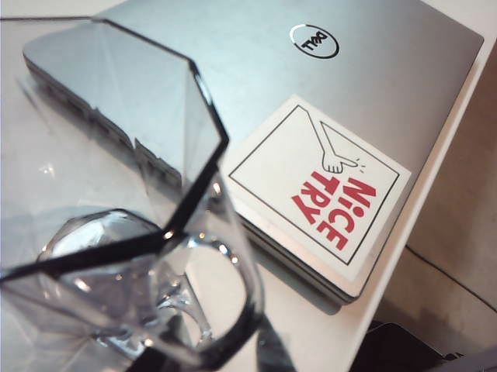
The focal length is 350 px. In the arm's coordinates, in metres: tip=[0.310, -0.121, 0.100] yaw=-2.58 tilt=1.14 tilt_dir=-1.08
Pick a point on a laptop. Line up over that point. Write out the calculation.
Laptop: pixel (327, 100)
Going straight down, the gripper lands at: (208, 363)
Gap right in the picture ~ 0.065 m
Gap up in the picture ~ 0.163 m
Picture right, in the arm's axes = (cos(yaw), sin(yaw)) = (cos(-2.58), sin(-2.58)) = (-0.846, -0.533)
Picture up, in the arm's axes = (-sin(yaw), cos(yaw)) = (0.533, -0.846)
Move = gap right * picture right + gap up * picture up = 0.065 * (-0.846, -0.533) + 0.163 * (0.533, -0.846) = (0.032, -0.173) m
Target = tip + move = (0.310, -0.121) + (0.032, -0.173) = (0.342, -0.294) m
Distance to move = sqrt(0.032**2 + (-0.173)**2) = 0.176 m
Lined up already (within 0.02 m)? 0.176 >= 0.02, so no
